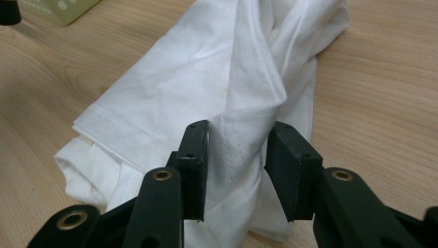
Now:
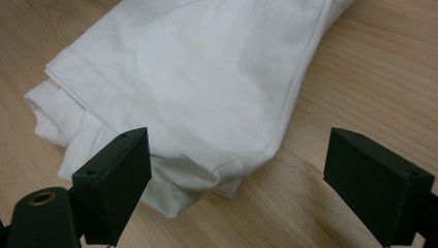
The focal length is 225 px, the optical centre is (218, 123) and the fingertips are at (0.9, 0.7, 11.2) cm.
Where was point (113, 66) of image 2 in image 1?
[141, 115]
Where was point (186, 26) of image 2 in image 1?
[209, 74]
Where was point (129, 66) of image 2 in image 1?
[157, 113]
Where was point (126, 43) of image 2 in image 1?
[150, 92]
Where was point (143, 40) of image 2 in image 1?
[166, 88]
